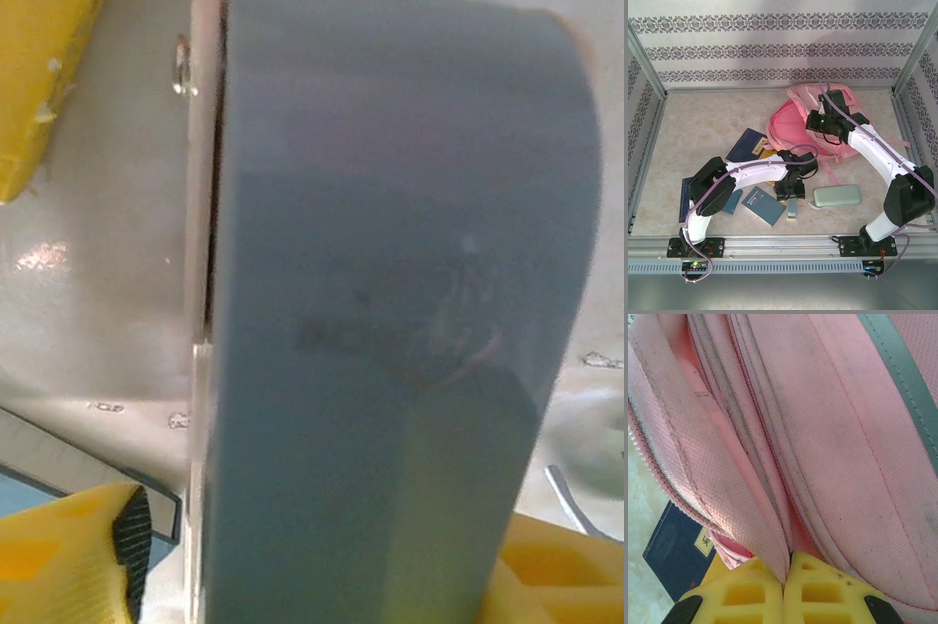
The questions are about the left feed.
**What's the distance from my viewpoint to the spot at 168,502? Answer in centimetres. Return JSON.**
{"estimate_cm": 11.8}

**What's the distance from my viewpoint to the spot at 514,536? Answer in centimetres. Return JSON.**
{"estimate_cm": 7.4}

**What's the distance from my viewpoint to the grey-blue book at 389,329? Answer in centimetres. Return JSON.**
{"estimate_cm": 4.8}

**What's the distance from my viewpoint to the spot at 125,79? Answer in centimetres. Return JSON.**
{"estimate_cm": 7.6}

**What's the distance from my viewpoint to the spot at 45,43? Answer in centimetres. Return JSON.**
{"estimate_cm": 6.2}

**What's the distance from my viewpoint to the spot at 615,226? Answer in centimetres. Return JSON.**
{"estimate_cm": 9.9}

